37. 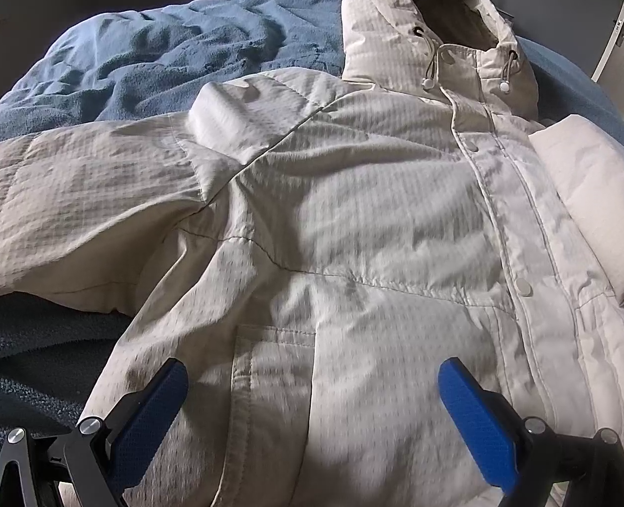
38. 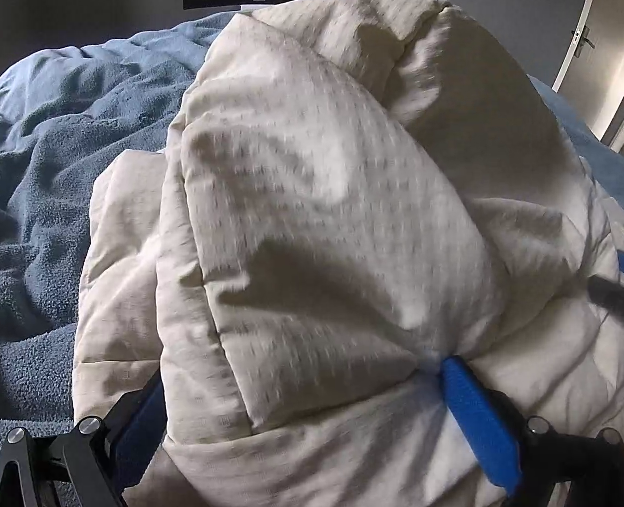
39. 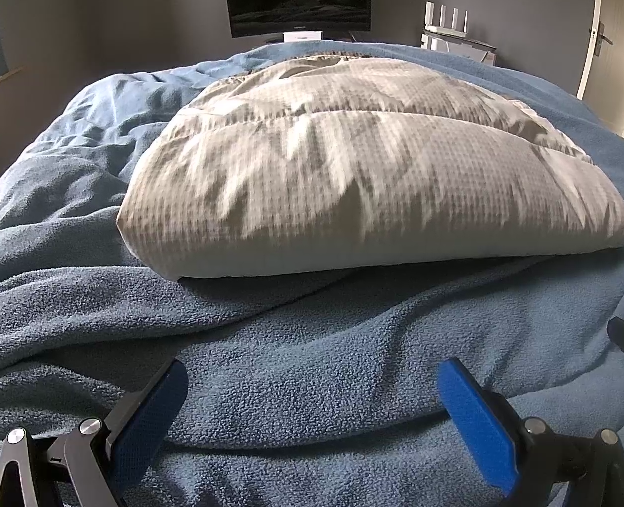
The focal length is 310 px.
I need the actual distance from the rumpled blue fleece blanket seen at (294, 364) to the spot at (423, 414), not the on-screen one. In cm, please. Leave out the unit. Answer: 9.5
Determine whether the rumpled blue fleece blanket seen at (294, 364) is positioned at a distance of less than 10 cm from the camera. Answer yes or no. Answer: No
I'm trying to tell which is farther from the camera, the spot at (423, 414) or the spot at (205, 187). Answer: spot at (205, 187)
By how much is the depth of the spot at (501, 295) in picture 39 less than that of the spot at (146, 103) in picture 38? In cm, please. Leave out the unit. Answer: 4.0
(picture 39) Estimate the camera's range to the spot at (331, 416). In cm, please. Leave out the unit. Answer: 17.6
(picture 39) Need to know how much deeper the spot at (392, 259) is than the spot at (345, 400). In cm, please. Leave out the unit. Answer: 5.1
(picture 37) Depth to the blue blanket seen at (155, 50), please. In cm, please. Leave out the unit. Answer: 37.5
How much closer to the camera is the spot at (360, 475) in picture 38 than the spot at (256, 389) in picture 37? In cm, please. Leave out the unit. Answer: 4.7
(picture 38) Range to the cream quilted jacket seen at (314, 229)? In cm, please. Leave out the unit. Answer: 9.1
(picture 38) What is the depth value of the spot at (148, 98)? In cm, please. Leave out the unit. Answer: 27.6
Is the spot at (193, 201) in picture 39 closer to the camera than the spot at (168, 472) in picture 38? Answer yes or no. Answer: No
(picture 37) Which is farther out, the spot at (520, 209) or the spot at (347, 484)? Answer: spot at (520, 209)
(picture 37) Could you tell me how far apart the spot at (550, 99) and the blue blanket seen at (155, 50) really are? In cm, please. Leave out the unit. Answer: 66.0
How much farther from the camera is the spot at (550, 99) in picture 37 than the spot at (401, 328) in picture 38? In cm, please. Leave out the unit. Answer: 26.8
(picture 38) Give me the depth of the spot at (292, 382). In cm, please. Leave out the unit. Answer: 7.5
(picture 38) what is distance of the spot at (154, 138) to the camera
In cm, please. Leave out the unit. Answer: 24.3
